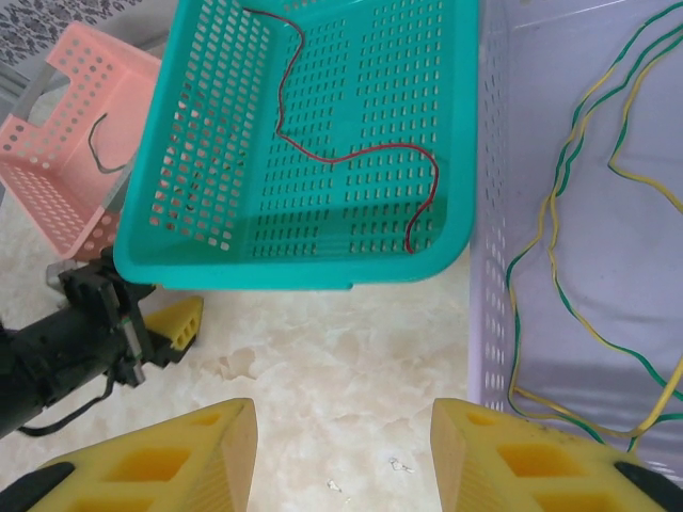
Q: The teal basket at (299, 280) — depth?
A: About 23.3 cm.
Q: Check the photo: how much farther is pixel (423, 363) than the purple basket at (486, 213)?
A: About 6.4 cm.
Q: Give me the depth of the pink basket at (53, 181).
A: About 56.9 cm.
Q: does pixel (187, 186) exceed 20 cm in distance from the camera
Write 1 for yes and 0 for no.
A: 1
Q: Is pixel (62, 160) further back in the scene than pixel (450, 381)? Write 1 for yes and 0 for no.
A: 1
